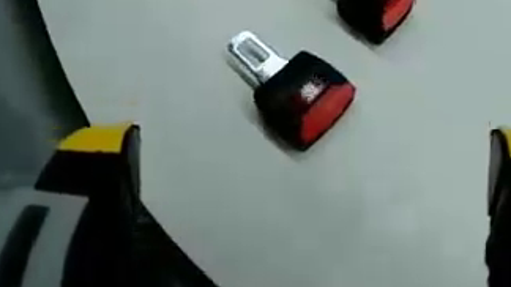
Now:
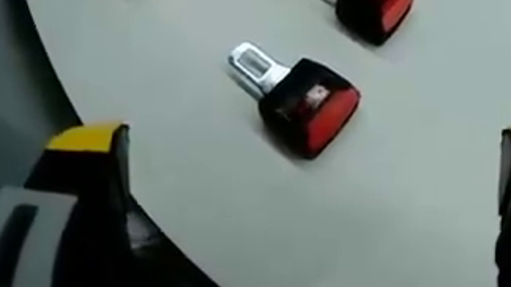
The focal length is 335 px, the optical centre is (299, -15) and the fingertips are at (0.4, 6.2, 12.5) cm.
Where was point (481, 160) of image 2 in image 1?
[471, 162]
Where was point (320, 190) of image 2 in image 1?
[313, 183]
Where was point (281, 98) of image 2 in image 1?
[277, 88]
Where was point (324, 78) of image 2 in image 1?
[321, 71]
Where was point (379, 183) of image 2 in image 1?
[370, 178]
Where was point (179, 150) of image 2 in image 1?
[176, 134]
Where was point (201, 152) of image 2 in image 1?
[198, 137]
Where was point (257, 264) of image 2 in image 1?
[249, 250]
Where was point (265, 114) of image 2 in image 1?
[261, 103]
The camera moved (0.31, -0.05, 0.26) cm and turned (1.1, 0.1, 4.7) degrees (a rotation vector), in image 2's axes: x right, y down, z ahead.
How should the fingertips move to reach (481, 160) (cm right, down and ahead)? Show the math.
In image 1: (471, 162)
Lens distortion: too large to triangulate
Depth ~ 17.2 cm
Right of the camera ~ 11.9 cm
Down from the camera ~ 11.3 cm
From the fingertips = (right, down, depth) - fingertips = (11.9, 11.3, 17.2) - (0.4, 6.2, 12.5) = (11.5, 5.1, 4.7) cm
Is that point where the fingertips would close? no
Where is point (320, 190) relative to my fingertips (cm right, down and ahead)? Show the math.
In image 1: (313, 183)
Lens distortion: too large to triangulate
Depth ~ 16.9 cm
Right of the camera ~ 1.3 cm
Down from the camera ~ 11.9 cm
From the fingertips = (right, down, depth) - fingertips = (1.3, 11.9, 16.9) - (0.4, 6.2, 12.5) = (0.9, 5.7, 4.4) cm
Is that point where the fingertips would close? no
